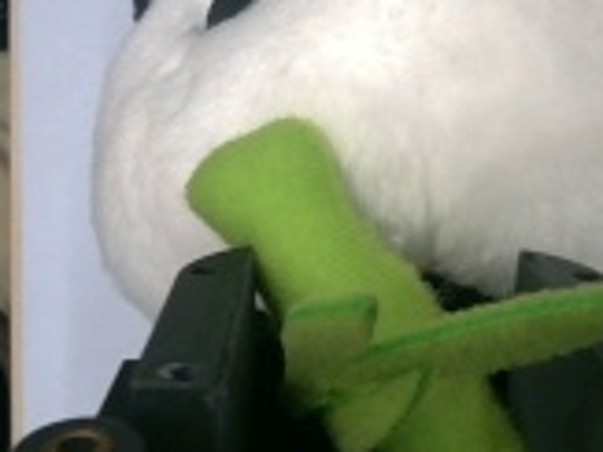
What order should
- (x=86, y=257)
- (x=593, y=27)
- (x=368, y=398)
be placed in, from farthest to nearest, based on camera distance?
1. (x=86, y=257)
2. (x=593, y=27)
3. (x=368, y=398)

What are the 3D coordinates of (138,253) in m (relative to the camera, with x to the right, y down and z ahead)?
(-0.024, 0.004, 0.117)

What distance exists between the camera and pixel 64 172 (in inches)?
9.48

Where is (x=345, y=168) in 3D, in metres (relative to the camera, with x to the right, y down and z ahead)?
(0.005, -0.006, 0.089)

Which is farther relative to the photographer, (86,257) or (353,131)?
(86,257)

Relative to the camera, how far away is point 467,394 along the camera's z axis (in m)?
0.09

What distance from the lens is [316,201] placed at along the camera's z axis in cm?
8.8

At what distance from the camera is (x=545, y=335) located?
0.243ft

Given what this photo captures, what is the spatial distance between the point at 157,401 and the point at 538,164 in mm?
57

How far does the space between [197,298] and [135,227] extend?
0.106 feet

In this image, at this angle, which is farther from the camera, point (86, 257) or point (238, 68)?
point (86, 257)

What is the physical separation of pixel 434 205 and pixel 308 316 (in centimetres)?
2.7

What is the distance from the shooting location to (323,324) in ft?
0.27

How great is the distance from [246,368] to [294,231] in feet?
0.05

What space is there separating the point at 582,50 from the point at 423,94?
0.85 inches

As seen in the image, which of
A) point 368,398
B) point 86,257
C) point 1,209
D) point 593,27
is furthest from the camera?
point 1,209

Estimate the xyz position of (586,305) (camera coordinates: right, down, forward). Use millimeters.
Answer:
(25, 7, 70)

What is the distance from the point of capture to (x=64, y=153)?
0.795 ft

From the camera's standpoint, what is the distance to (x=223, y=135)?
94 mm

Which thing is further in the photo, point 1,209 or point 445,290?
point 1,209

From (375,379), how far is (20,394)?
0.17m

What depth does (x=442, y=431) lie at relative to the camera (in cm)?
8.6

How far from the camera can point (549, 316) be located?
72 mm
